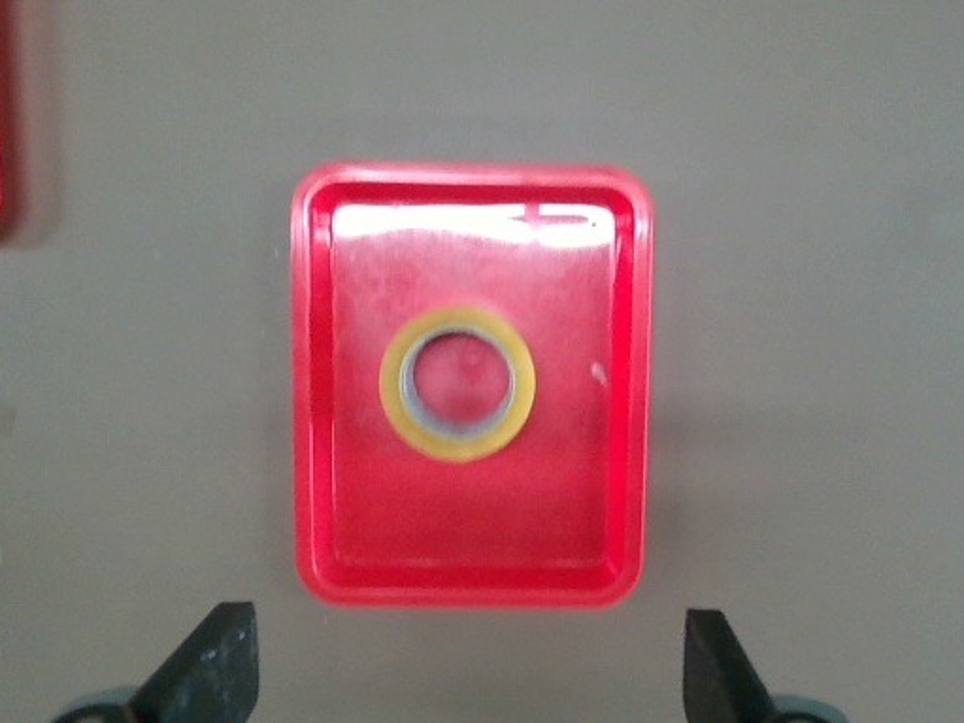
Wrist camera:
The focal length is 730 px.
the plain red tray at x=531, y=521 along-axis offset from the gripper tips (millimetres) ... 410
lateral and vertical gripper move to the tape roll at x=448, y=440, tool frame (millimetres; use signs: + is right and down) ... -41, 40
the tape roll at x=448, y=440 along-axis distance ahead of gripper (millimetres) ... 360
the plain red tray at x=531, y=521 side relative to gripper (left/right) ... right
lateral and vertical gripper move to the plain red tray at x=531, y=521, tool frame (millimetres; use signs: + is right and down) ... 19, 118
